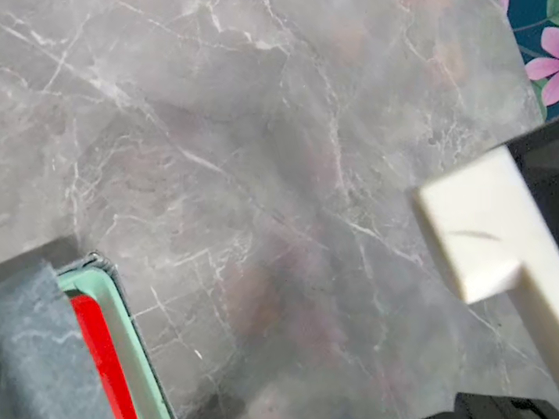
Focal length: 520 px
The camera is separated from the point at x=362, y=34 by three hundred thirty-three millimetres.
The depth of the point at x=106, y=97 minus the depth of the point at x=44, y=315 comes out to one hundred thirteen millimetres.
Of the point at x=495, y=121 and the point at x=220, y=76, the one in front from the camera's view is the point at x=220, y=76.
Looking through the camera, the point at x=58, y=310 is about eighty-nine millimetres away.
